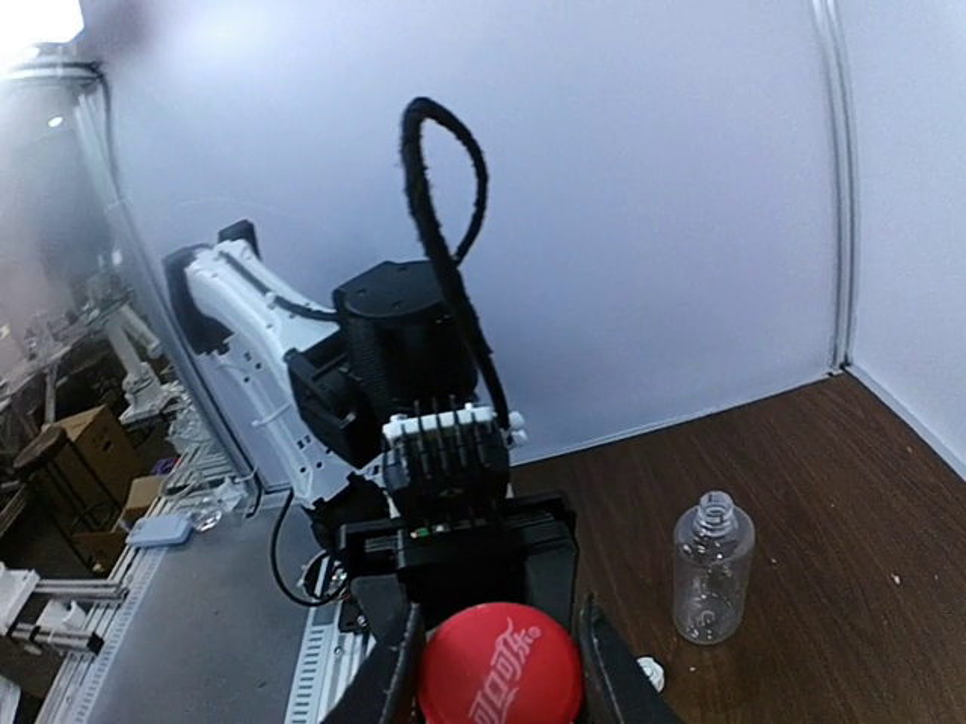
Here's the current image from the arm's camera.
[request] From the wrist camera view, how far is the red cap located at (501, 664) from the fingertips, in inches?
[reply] 0.6 in
